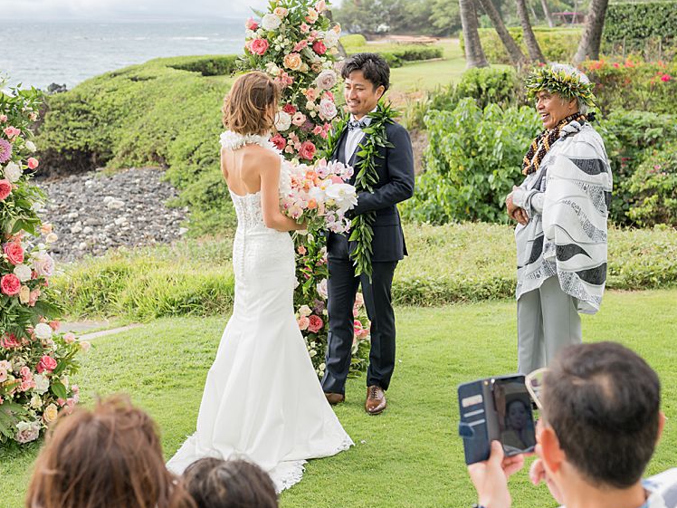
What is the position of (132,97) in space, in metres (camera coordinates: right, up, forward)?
(-6.21, 4.72, 26.22)

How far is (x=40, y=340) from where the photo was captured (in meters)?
5.20

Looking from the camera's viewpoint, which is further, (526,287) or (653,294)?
(653,294)

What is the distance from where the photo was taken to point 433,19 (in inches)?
2237

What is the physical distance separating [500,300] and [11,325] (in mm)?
4984

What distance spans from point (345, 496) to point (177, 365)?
8.19 ft

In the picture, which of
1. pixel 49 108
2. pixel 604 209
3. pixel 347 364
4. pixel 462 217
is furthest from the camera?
pixel 49 108

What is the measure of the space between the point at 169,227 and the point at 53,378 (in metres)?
12.3

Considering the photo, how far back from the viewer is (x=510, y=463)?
215cm

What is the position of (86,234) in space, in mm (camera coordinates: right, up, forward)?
(-4789, 378, 16590)

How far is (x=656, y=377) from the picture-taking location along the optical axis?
1.82m

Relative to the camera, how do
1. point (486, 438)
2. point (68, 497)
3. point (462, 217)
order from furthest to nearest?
point (462, 217) → point (486, 438) → point (68, 497)

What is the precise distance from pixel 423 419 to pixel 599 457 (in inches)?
149

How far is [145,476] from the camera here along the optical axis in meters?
1.83

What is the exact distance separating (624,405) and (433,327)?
5.84 m

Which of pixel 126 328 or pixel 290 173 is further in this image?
pixel 126 328

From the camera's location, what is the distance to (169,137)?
22.6 metres

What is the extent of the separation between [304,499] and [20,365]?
1.86m

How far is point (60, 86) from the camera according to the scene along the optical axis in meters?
31.2

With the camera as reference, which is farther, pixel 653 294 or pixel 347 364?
pixel 653 294

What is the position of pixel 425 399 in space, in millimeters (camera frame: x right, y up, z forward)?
(573, -956, 5869)

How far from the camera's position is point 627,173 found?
40.8 ft

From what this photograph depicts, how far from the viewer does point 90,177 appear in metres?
22.2
